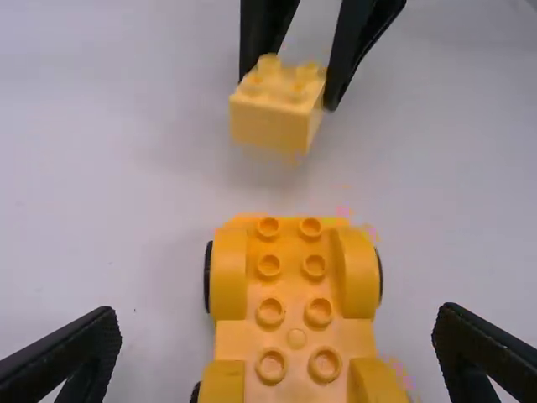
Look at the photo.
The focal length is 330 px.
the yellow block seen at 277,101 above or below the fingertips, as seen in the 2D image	Above.
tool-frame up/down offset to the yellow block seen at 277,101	Up 5.3 centimetres.
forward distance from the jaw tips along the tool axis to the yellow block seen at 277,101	6.0 centimetres.
